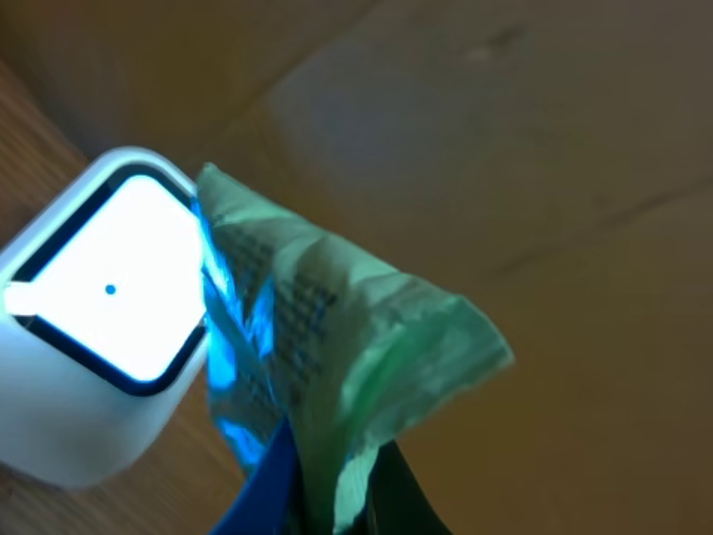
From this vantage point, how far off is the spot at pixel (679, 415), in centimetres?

26 centimetres.

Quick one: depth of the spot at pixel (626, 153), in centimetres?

21 centimetres.

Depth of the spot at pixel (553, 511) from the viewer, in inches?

13 inches.

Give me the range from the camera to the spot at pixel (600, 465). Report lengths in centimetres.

29 centimetres.

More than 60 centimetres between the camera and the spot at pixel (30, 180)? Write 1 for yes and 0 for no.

0

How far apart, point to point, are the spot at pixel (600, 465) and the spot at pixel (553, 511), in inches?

2 inches.

